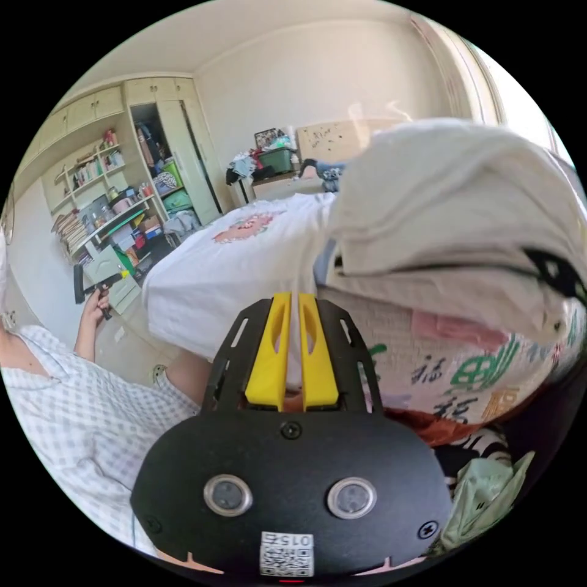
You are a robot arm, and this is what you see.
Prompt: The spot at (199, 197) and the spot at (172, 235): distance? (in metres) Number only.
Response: 1.240

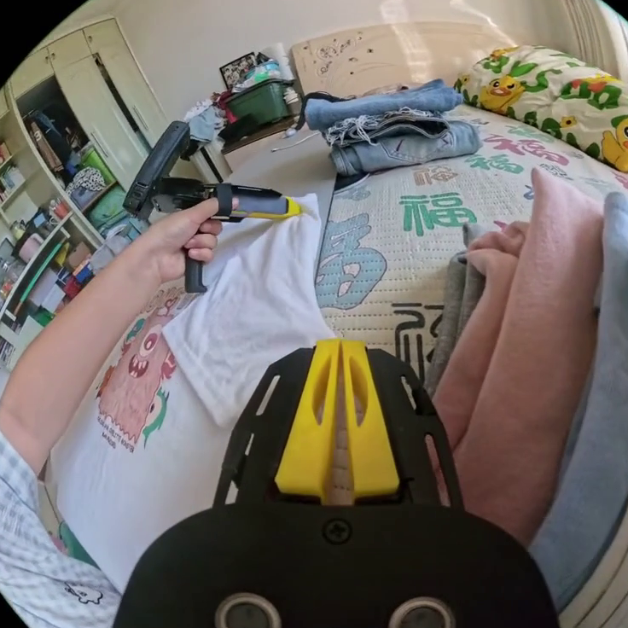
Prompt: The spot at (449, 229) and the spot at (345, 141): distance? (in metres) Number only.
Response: 0.294

